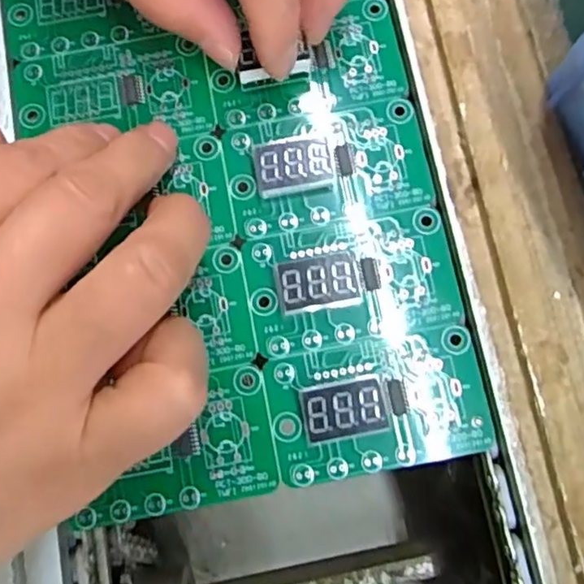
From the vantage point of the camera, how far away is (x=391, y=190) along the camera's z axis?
189mm

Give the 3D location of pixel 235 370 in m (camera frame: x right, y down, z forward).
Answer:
(-0.017, 0.023, 0.183)

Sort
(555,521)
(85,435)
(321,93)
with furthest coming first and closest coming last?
1. (321,93)
2. (555,521)
3. (85,435)

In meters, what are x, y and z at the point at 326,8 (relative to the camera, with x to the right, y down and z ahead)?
(0.010, -0.082, 0.174)

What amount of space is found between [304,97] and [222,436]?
0.107 meters

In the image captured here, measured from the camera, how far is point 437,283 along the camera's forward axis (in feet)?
0.609

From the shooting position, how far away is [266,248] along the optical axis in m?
0.187

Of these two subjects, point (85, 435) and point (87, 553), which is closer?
point (85, 435)

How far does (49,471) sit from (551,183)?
153 millimetres

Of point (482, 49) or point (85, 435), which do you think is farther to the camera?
point (482, 49)

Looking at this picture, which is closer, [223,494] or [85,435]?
[85,435]

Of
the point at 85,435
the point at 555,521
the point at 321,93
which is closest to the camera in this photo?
the point at 85,435

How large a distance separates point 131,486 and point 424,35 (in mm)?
162

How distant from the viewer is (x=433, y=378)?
0.598ft

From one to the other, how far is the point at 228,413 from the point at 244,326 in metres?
0.025

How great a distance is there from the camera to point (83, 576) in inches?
7.05

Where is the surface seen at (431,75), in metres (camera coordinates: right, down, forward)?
(0.043, -0.067, 0.188)

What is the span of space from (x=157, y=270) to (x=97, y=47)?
0.103 m

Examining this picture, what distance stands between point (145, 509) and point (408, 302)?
0.315 feet

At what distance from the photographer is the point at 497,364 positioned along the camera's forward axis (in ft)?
0.583

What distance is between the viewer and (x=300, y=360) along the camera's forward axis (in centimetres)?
18.3

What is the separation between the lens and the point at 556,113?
0.583 ft

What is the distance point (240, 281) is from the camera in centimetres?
18.7
